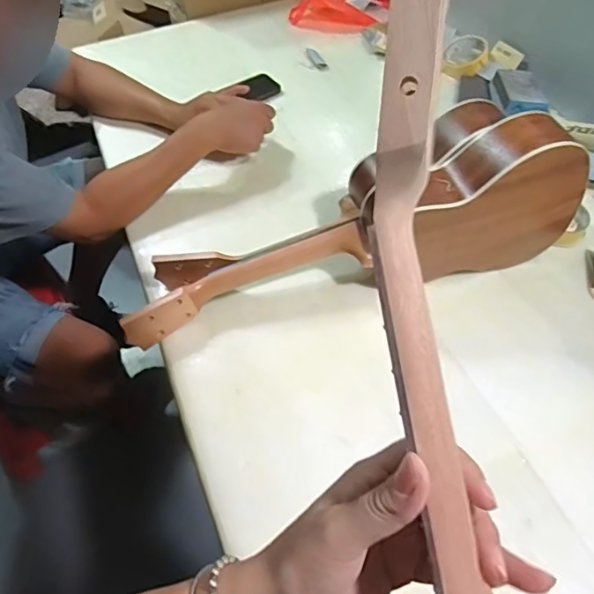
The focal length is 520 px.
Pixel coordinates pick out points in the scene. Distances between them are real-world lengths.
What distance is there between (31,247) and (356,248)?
761mm

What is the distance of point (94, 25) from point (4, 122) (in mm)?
823

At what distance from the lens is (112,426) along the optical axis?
138.7 cm

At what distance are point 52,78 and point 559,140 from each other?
2.786 ft

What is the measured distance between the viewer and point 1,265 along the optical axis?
103.4 centimetres

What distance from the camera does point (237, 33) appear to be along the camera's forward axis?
115.6 centimetres

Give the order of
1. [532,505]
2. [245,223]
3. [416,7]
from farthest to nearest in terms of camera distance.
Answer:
[245,223] → [532,505] → [416,7]

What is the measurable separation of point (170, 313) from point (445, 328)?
354 millimetres

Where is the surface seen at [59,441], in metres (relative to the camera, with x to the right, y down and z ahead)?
(-0.611, 0.373, 1.349)

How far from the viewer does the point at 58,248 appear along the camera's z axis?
3.824 ft

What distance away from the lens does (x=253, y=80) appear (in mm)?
988

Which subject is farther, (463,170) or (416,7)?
(463,170)

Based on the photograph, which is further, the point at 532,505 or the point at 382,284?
the point at 532,505

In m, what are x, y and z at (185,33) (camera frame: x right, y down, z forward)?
(-0.248, -0.584, 1.164)

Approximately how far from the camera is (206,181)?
86.5 centimetres

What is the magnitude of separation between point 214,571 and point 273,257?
17.72 inches

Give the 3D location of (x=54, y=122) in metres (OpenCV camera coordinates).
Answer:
(-0.680, -0.490, 1.469)

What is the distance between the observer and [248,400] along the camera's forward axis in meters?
0.61

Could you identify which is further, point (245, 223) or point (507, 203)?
point (245, 223)

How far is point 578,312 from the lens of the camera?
68.2 centimetres

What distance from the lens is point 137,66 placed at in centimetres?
107.8

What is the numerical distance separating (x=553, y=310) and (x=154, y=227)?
57.9 cm

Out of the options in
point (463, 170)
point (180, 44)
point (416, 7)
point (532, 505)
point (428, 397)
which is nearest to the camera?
point (416, 7)
